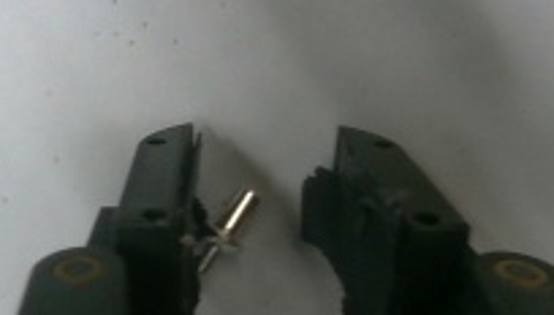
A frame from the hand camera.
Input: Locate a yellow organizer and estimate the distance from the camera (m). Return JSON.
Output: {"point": null, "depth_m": null}
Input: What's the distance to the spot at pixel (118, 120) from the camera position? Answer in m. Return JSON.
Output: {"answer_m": 0.107}
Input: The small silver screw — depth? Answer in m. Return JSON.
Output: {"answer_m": 0.112}
